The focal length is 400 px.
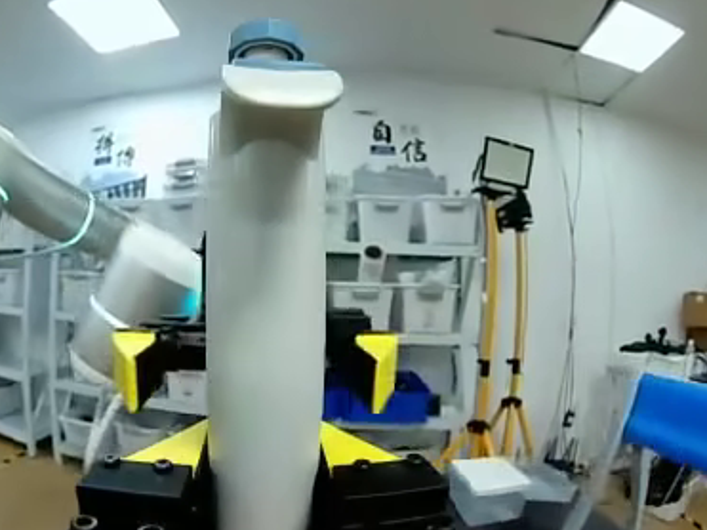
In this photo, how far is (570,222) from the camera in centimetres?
248.4

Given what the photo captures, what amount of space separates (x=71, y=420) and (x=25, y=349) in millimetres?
527

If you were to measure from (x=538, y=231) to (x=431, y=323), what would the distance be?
1.16m

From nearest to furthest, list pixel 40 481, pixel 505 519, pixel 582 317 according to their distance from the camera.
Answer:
pixel 505 519 < pixel 40 481 < pixel 582 317

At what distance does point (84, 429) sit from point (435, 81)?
10.244 feet

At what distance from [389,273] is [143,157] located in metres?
1.85

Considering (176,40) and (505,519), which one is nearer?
(505,519)

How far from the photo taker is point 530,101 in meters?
2.58

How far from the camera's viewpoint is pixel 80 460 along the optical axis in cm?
182.9

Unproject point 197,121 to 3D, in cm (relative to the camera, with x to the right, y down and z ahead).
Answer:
(-103.9, -101.3, 250.5)

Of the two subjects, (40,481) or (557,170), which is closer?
(40,481)

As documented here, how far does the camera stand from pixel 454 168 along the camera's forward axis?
2.50 metres

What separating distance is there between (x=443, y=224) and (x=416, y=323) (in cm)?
49.0

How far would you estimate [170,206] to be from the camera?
6.299 feet

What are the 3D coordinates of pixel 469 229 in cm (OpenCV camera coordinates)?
(58.0, -17.3, 193.1)

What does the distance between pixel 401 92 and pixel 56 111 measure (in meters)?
2.76

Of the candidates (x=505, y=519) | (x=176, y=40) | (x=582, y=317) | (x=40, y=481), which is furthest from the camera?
(x=582, y=317)

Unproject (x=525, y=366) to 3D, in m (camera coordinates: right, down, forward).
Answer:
(1.130, 0.626, 2.371)

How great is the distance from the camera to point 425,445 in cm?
219.6

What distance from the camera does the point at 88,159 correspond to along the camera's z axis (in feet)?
8.07

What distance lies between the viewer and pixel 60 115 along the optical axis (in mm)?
2496

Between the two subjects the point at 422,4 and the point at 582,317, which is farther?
the point at 582,317

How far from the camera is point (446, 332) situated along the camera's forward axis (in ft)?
6.19
